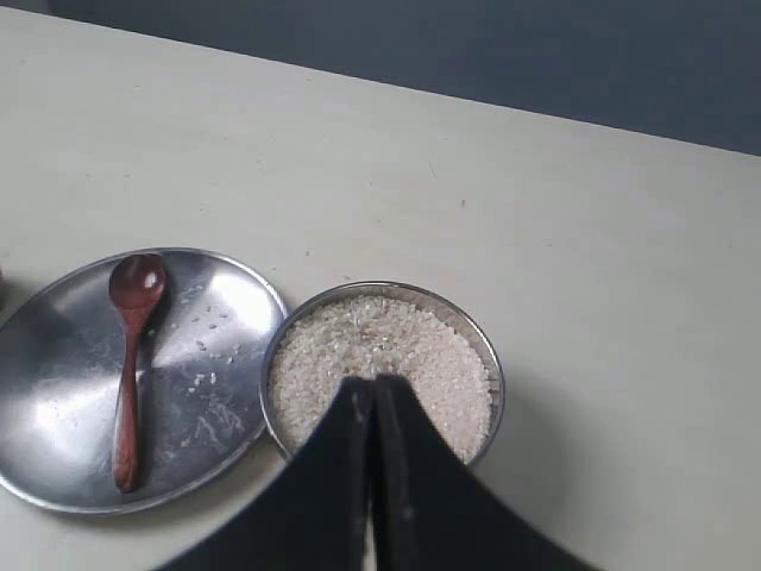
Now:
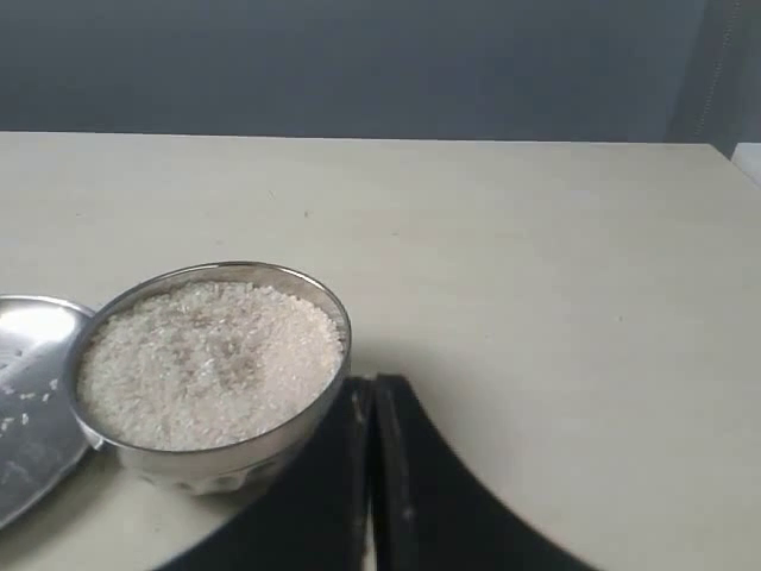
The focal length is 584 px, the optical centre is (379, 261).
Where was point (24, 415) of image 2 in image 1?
[212, 375]
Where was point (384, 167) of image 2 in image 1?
[549, 155]
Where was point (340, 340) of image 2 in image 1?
[490, 392]
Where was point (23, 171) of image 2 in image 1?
[209, 100]
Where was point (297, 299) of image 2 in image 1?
[454, 332]
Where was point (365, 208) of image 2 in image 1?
[522, 206]
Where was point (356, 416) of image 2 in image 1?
on the gripper
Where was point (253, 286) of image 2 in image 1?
[416, 308]
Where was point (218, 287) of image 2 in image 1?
[385, 303]
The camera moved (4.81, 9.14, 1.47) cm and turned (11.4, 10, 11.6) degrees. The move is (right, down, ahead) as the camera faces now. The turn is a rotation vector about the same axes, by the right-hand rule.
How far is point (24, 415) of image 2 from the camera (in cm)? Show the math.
Match in image 1: (212, 375)
Lens distortion: small
With the camera's turn undone = (212, 375) rotated by (-11.4, -10, -11.6) degrees = (122, 562)
Disparity in y = 562 − 415 = 147 px
Pixels from centre = 562 − 261 = 301 px
Depth = (focal length × move down − pixels from centre × move ahead) / disparity = (584 × 9.14 − 301 × 1.47) / 147 = (5337.76 − 442.47) / 147 = 4895.29 / 147 = 33.3 cm
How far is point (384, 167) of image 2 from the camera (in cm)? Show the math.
Match in image 1: (549, 155)
Lens distortion: small
With the camera's turn undone = (549, 155) rotated by (-11.4, -10, -11.6) degrees = (429, 253)
Disparity in y = 253 − 167 = 86 px
Pixels from centre = 253 − 261 = -8 px
Depth = (focal length × move down − pixels from centre × move ahead) / disparity = (584 × 9.14 − (-8) × 1.47) / 86 = (5337.76 − (-11.76)) / 86 = 5349.52 / 86 = 62.2 cm
